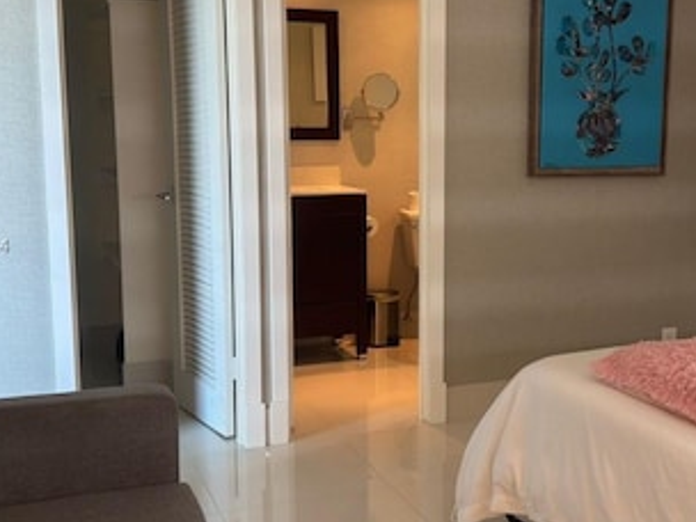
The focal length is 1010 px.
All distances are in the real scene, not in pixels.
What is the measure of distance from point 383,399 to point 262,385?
87cm

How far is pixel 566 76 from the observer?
14.1 ft

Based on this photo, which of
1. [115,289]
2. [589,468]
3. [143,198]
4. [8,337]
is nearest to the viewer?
[589,468]

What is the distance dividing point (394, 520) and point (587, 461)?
0.95 m

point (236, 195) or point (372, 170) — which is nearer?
point (236, 195)

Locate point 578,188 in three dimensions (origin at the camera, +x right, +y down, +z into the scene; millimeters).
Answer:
(1030, -323, 4419)

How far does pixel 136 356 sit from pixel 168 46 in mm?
1488

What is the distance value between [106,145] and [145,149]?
0.98 meters

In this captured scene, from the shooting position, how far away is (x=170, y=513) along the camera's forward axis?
89.0 inches

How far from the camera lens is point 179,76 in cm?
438

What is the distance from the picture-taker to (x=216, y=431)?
430 centimetres

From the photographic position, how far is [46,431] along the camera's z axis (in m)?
2.37

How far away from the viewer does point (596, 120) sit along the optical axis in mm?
4376

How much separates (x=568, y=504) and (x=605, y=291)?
2030 millimetres

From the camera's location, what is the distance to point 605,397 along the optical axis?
8.62ft

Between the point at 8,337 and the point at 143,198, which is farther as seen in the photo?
the point at 143,198

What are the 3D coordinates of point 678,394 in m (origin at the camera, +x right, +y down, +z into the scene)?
(0.83, 0.34, 2.45)

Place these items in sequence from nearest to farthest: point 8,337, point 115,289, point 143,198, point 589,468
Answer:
point 589,468
point 8,337
point 143,198
point 115,289

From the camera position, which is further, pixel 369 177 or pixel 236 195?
pixel 369 177

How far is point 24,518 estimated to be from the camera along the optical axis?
2.26 metres

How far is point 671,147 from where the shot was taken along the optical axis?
453 cm

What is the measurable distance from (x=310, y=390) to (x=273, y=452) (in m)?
0.91

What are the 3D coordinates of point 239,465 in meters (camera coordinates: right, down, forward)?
(-0.41, 0.78, 3.92)
